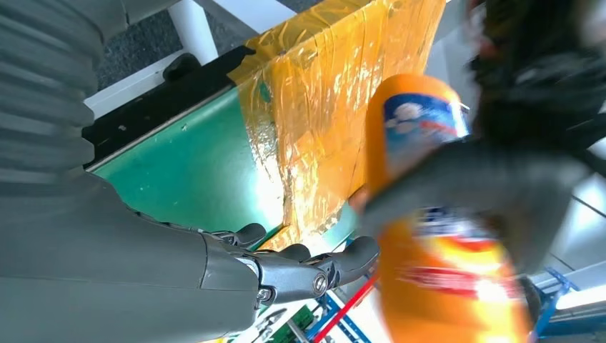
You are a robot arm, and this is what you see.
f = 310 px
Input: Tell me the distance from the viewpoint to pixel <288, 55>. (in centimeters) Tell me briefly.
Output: From the lens, pixel <288, 55> is about 19.1 cm away.
